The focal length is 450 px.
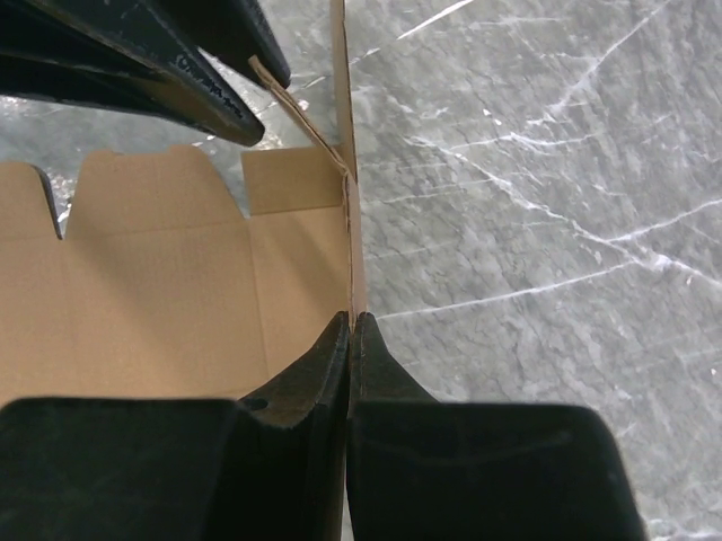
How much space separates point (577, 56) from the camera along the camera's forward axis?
310 millimetres

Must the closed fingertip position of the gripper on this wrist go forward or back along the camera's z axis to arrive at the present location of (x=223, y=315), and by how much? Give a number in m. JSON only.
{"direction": "forward", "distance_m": 0.114}

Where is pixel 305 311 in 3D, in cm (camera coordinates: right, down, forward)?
(-4.0, 2.7, 27.3)

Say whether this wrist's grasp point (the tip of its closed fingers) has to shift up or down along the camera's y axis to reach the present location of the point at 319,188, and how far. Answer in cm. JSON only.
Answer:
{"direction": "up", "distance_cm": 6.7}

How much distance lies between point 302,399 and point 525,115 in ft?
0.933

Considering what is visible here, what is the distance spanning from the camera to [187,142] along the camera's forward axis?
25.6 centimetres

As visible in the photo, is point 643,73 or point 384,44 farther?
point 643,73

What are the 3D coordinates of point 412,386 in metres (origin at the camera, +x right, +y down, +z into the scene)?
(0.008, 0.023, 0.086)

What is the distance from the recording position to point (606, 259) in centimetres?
32.1

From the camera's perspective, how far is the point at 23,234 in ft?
0.786

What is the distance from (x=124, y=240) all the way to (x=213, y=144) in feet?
0.245

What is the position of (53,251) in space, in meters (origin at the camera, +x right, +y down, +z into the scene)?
(-0.175, -0.009, 0.243)

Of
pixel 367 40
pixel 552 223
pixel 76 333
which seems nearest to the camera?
pixel 76 333

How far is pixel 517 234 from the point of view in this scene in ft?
0.998

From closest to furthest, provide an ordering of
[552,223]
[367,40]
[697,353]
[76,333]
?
[76,333] → [367,40] → [552,223] → [697,353]

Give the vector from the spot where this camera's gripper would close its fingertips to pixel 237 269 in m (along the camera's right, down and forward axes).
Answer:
(-0.073, -0.017, 0.114)

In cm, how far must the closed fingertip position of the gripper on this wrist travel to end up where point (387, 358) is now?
4.8

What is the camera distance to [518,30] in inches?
11.79

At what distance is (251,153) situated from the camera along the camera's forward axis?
264mm

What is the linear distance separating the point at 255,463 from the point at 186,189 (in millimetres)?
244

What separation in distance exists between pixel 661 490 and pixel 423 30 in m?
0.381

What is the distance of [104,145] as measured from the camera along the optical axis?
247mm

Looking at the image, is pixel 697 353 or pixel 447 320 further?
pixel 697 353

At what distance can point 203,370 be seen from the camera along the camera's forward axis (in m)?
0.262

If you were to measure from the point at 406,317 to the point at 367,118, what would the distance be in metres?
0.129

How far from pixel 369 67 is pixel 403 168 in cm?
6.7

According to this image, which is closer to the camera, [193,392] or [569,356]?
[193,392]
